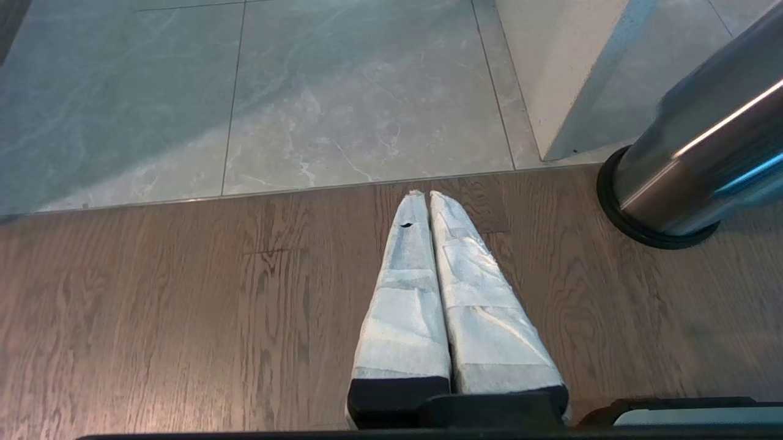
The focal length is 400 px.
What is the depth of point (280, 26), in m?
1.03
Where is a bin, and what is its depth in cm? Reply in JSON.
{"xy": [690, 164], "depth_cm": 58.3}
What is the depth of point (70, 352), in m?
0.69
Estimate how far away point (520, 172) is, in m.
0.82
